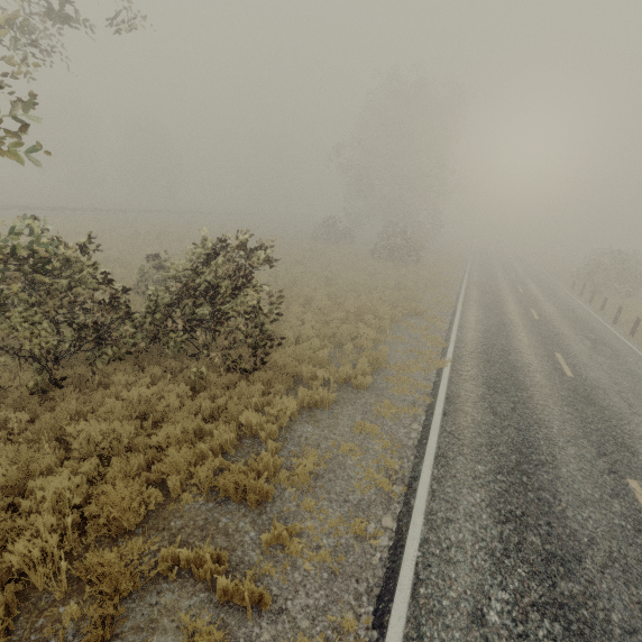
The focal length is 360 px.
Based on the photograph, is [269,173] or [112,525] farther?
[269,173]

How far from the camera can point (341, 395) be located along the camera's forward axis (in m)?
9.24

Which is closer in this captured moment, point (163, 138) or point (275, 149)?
point (163, 138)

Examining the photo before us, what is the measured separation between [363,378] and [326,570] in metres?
5.21

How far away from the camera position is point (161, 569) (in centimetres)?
437

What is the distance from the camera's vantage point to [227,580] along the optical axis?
4.23 meters

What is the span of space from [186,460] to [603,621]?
244 inches

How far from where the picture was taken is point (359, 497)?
241 inches

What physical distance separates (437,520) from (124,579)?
14.4ft

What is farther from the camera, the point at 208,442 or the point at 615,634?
the point at 208,442

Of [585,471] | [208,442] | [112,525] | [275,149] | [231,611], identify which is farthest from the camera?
[275,149]

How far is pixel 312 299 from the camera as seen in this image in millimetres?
16281

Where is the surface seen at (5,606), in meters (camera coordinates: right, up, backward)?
(-3.51, -3.17, -3.83)

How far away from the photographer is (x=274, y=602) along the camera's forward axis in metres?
4.36

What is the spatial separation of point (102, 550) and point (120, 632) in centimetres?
120

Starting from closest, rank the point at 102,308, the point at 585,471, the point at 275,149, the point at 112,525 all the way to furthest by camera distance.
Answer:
the point at 112,525, the point at 585,471, the point at 102,308, the point at 275,149

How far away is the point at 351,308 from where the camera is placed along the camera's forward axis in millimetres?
15532

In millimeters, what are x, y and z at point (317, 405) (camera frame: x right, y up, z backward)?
(-110, -2003, -8489)

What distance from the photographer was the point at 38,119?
4247 mm

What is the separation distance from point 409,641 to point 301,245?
30505 mm
